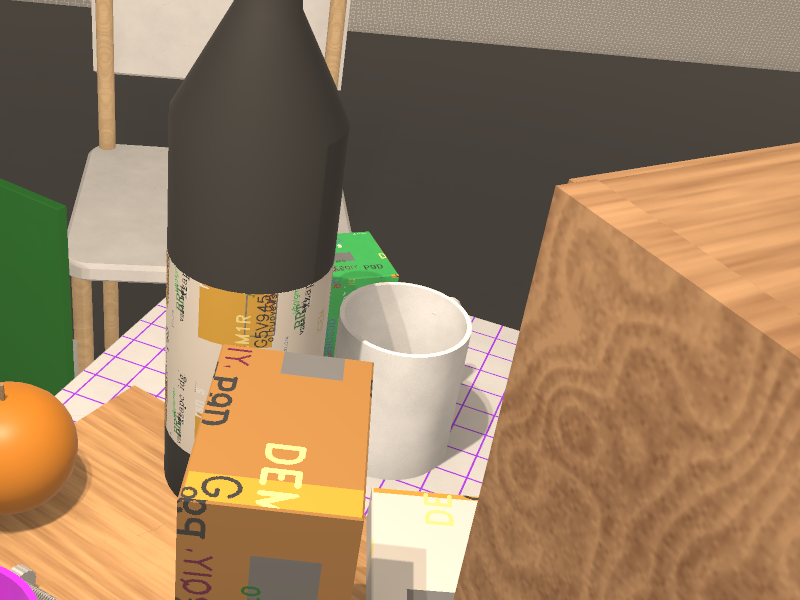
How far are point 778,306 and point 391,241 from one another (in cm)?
227.7

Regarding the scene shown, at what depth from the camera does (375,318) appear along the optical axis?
642 millimetres

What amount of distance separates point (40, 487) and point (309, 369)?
0.20 m

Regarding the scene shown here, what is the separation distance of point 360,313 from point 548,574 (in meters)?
0.29

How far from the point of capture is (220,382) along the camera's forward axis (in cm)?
39.8

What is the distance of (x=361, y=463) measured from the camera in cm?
36.9

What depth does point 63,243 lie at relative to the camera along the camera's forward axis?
48.28 inches

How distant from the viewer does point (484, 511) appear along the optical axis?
39.7 centimetres

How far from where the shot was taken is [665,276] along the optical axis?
29.0cm

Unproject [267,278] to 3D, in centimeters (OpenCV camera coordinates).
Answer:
(-6.5, -1.1, 48.5)

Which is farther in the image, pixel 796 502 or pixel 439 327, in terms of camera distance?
pixel 439 327

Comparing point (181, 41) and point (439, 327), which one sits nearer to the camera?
point (439, 327)

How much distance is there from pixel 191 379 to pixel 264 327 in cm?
5.6

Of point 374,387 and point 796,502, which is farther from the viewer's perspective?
point 374,387

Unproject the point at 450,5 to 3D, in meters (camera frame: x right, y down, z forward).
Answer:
(0.201, -1.175, 3.940)

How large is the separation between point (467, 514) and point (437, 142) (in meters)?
2.64

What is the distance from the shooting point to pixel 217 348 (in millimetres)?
507

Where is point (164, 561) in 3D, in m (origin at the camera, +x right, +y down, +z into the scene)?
(-0.128, 0.142, 0.538)

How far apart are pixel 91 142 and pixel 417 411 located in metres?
2.42

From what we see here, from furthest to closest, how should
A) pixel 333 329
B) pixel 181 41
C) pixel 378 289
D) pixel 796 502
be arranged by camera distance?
pixel 181 41
pixel 333 329
pixel 378 289
pixel 796 502

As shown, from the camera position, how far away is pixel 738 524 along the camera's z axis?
0.28m

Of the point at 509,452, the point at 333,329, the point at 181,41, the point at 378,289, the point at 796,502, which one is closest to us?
the point at 796,502

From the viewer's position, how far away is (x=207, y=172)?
0.46 m
